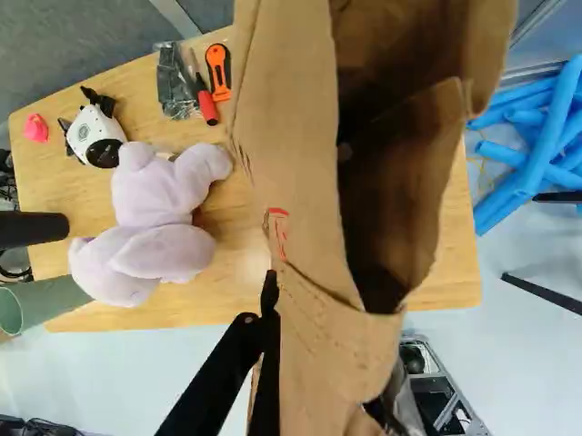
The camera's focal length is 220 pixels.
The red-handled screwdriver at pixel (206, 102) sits 0.417 m from the camera.
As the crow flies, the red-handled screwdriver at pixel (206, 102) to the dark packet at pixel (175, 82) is 0.088 m.
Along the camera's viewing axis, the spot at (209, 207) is 0.458 m out.
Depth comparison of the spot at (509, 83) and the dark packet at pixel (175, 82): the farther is the spot at (509, 83).
